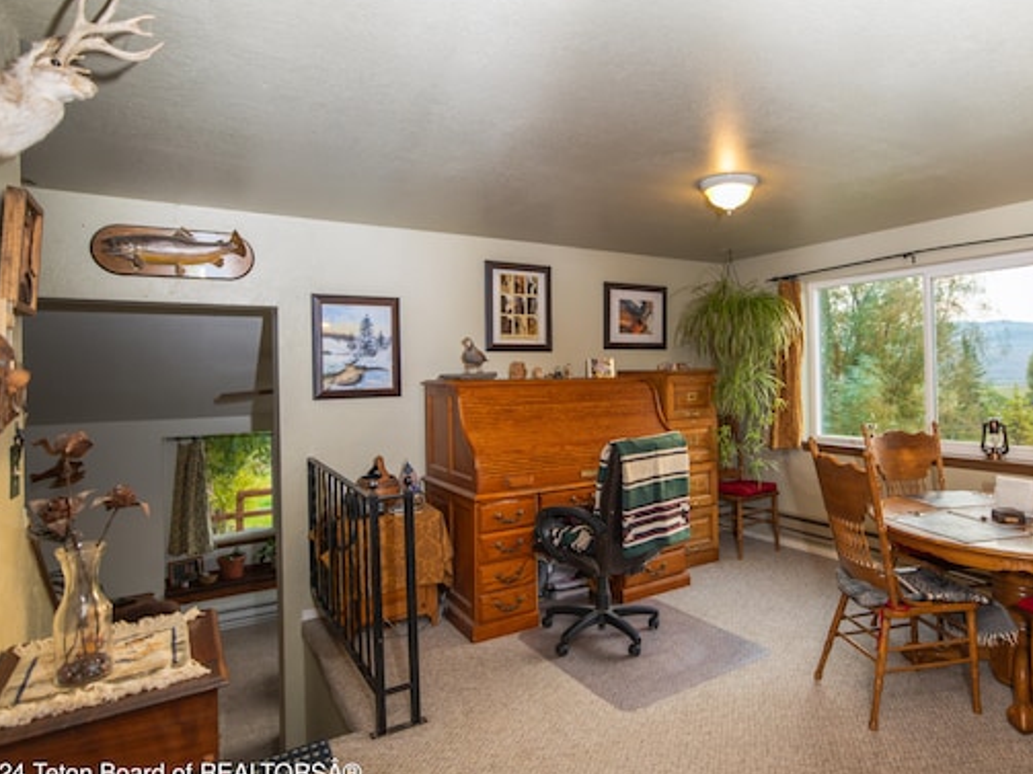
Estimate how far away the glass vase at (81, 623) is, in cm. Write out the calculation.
Edges: (81, 541), (81, 686)
Actual size ≈ 34.1 cm
Size in the image = 686 - 541 = 145 px
Focal length ≈ 620 px
Depth = focal length · actual size / size in the image = 620 · 34.1 / 145 = 145.8 cm
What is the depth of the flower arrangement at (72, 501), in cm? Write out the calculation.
Edges: (27, 506), (149, 506)
Actual size ≈ 31.0 cm
Size in the image = 149 - 27 = 122 px
Depth = focal length · actual size / size in the image = 620 · 31.0 / 122 = 157.5 cm
